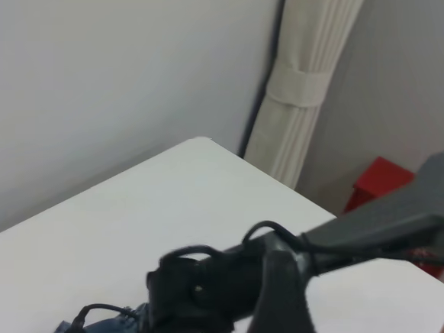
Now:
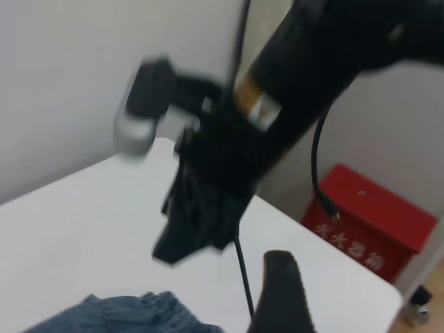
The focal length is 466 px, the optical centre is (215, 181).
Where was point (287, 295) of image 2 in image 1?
on the gripper
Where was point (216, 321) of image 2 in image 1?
hidden
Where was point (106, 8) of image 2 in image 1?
[144, 10]
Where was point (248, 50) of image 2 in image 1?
[284, 45]
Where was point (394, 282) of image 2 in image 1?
[441, 277]
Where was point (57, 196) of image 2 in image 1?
[103, 199]
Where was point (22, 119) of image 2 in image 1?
[67, 124]
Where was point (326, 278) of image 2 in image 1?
[376, 277]
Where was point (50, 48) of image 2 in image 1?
[92, 53]
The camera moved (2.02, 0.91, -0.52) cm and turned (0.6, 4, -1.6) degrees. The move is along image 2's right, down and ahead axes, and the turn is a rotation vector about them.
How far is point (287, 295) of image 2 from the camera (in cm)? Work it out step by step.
Same point in image 1: it moves with the camera, so can't triangulate
Depth by eye ≈ 10.1 cm
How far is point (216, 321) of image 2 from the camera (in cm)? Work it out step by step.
Same point in image 1: hidden, so can't triangulate
Depth by eye ≈ 73.3 cm
